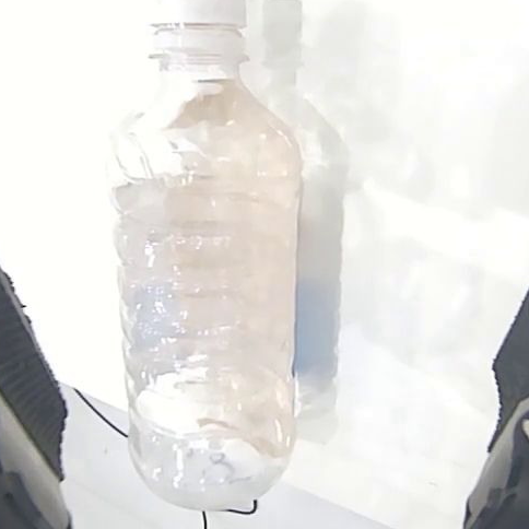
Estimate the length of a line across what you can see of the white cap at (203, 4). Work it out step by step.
True size ≈ 2.5 cm
Edges: (158, 3), (245, 5)
Apparent size = √((245 − 158)² + (5 − 3)²) = 87 px
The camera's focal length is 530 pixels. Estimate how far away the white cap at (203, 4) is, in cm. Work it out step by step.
Depth = focal length × true size / apparent size = 530 × 2.5 / 87 = 15.2 cm
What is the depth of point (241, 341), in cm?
17.8
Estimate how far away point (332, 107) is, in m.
0.18
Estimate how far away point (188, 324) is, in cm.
17.4
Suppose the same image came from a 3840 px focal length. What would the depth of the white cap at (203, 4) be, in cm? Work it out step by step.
Depth = focal length × true size / apparent size = 3840 × 2.5 / 87 = 110.3 cm
